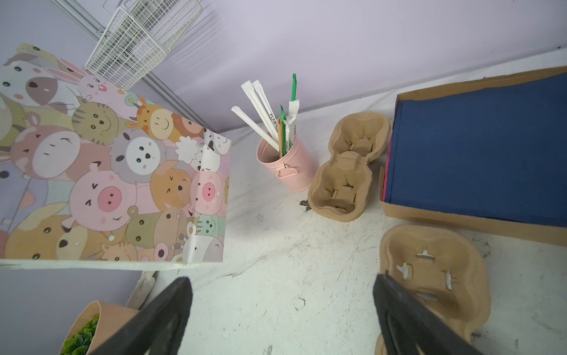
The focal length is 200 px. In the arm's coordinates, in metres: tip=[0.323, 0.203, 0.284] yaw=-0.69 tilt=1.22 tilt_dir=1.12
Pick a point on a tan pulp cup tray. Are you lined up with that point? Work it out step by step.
Tan pulp cup tray: pixel (339, 189)
Where the gripper would land, going straight down: (383, 323)
Error right in the image ~ -0.014 m
Error up in the image ~ 0.201 m
Image right, in the arm's axes = (cos(yaw), sin(yaw)) = (cos(-0.69), sin(-0.69)) = (0.771, -0.637)
Image up, in the arm's axes = (-sin(yaw), cos(yaw)) = (0.637, 0.771)
Move = error right * image right + error up * image up = -0.014 * (0.771, -0.637) + 0.201 * (0.637, 0.771) = (0.117, 0.164) m
Target = tip + move = (0.323, 0.203) + (0.117, 0.164) = (0.440, 0.367) m
Distance to move = sqrt(0.117**2 + 0.164**2) = 0.201 m
Lined up (within 0.02 m)? 0.201 >= 0.02, so no
